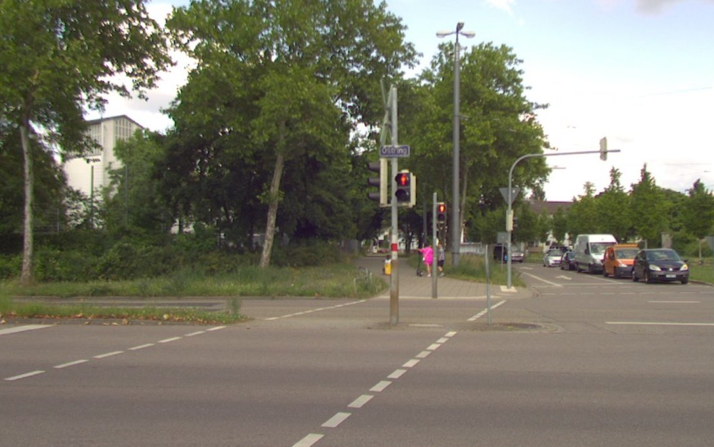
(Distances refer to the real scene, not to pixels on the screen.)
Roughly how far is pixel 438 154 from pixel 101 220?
1812 centimetres

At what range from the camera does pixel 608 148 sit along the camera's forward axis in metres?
26.2

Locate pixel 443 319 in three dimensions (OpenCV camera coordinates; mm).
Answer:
(1808, 1942, 13722)

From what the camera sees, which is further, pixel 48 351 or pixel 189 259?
pixel 189 259

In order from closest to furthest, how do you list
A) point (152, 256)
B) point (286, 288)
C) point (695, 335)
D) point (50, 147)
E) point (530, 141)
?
point (695, 335)
point (286, 288)
point (152, 256)
point (50, 147)
point (530, 141)

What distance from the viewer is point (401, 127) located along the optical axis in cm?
2775

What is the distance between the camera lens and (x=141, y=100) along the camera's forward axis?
25.2 metres

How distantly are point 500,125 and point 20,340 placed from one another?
97.7 feet

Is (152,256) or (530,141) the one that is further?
(530,141)

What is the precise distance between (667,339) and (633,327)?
138 cm

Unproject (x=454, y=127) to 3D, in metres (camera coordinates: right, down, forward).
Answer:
(5.26, -5.07, 35.68)

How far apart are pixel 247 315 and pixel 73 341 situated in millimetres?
5116

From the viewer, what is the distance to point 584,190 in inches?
2251

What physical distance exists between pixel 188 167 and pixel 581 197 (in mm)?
35872

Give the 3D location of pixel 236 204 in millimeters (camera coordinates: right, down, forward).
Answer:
(-5988, -928, 32487)

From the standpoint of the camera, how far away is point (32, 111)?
924 inches

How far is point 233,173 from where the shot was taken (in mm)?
33724

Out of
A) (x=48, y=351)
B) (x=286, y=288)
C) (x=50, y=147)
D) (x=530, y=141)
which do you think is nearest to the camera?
(x=48, y=351)

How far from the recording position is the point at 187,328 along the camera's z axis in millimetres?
11468

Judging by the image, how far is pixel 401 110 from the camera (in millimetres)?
27424

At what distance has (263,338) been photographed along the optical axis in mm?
10365

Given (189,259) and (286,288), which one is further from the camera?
(189,259)

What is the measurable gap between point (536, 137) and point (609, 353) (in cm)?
3042
